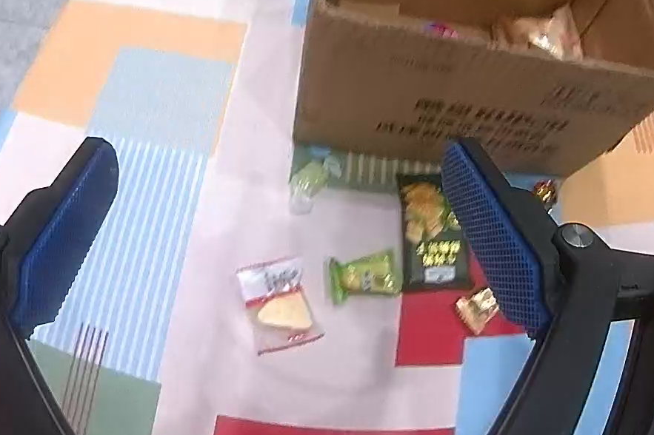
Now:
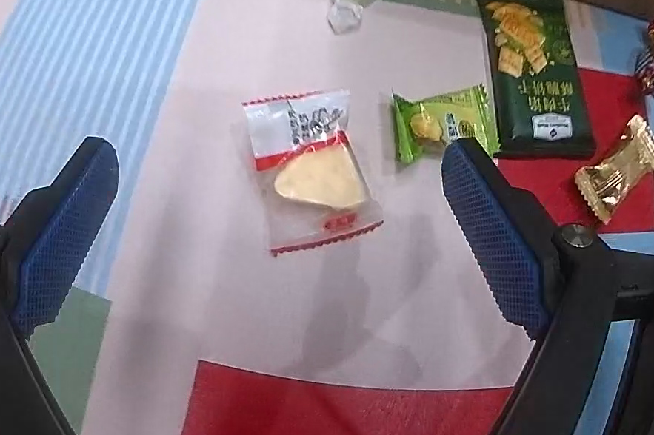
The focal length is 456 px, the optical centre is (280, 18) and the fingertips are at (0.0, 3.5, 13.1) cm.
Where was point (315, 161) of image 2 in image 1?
[281, 302]
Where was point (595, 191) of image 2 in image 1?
[472, 312]
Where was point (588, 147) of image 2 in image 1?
[467, 284]
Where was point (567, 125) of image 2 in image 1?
[451, 272]
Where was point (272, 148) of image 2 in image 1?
[255, 295]
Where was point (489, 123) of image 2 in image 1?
[395, 274]
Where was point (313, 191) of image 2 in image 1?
[281, 320]
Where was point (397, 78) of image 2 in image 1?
[335, 246]
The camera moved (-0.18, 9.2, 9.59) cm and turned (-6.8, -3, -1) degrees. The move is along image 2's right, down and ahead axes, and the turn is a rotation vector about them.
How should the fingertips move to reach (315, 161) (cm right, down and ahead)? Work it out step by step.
In image 1: (281, 302)
Lens distortion: too large to triangulate
Estimated depth ≈ 16.4 cm
Right of the camera ≈ 1.3 cm
Down from the camera ≈ 5.3 cm
Offset = (right, down, depth) - fingertips = (1.3, 5.3, 16.4) - (0.0, 3.5, 13.1) = (1.3, 1.8, 3.3) cm
Would closing now pinch that exact spot? no
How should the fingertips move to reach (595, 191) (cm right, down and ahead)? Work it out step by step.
In image 1: (472, 312)
Lens distortion: too large to triangulate
Estimated depth ≈ 15.3 cm
Right of the camera ≈ 13.8 cm
Down from the camera ≈ 7.5 cm
Offset = (right, down, depth) - fingertips = (13.8, 7.5, 15.3) - (0.0, 3.5, 13.1) = (13.8, 4.0, 2.2) cm
Would closing now pinch that exact spot? no
